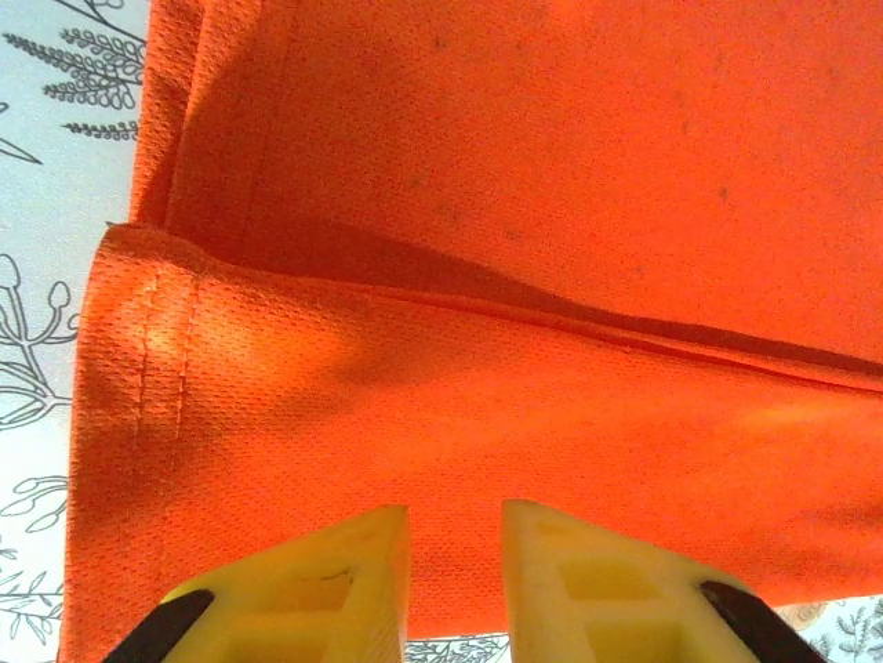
Check whether the end effector's approach axis comes within 0.6 inches of the orange cloth at pixel [458, 256].
[1] Yes [2] No
2
How far is it, along the gripper's heading, from the fingertips to the orange cloth at pixel [458, 256]?
[1] 3 inches [2] 2 inches [3] 5 inches [4] 9 inches
2
